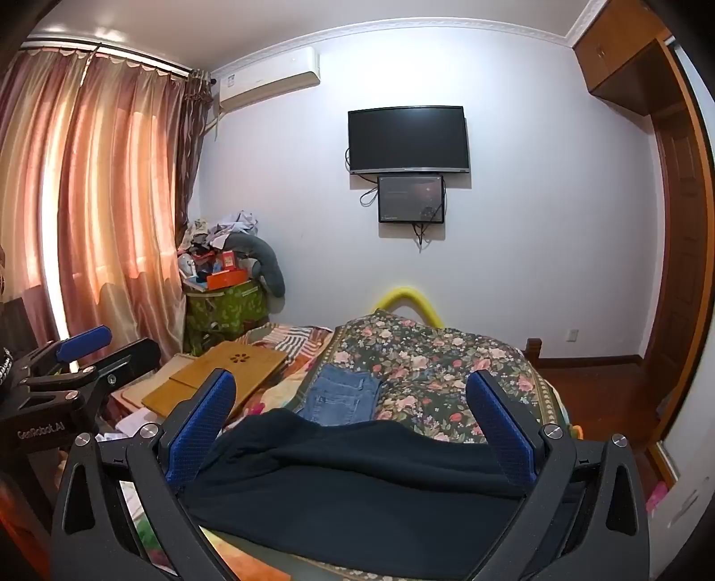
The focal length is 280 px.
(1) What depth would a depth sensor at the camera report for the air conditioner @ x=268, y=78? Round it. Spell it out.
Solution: one hundred forty-seven centimetres
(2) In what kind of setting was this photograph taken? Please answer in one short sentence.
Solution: The photograph was taken in a bedroom.
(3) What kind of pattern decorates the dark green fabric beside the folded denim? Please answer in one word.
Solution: Floral
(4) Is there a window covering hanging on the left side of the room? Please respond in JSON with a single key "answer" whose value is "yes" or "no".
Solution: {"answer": "yes"}
